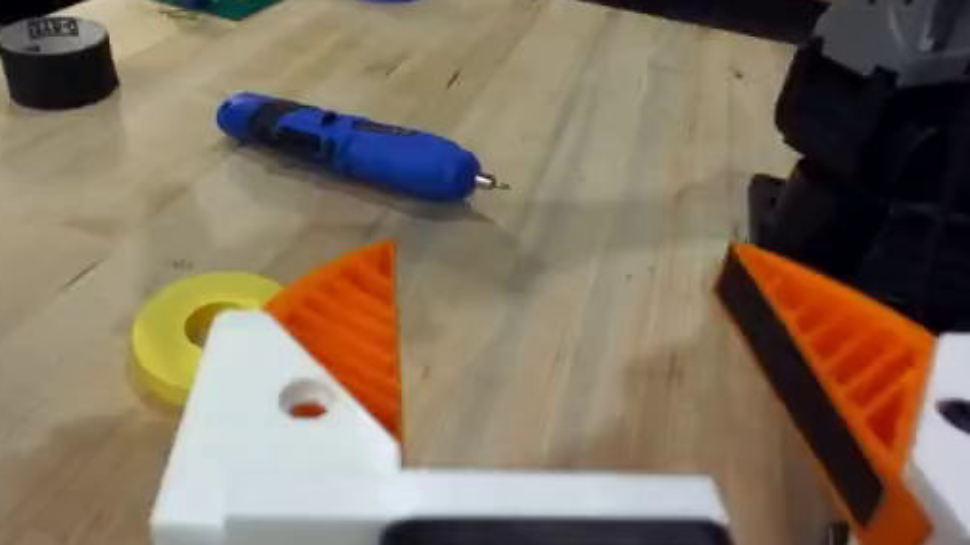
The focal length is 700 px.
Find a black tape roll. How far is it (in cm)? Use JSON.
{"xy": [58, 64], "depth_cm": 55.1}
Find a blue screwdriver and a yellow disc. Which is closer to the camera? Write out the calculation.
Blue screwdriver: pixel (398, 160), depth ≈ 48.8 cm
Yellow disc: pixel (181, 308), depth ≈ 37.6 cm
Compare the depths: 37.6 < 48.8
Answer: yellow disc
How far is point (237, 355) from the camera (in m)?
0.143
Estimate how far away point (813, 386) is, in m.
0.164
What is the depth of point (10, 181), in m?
0.483
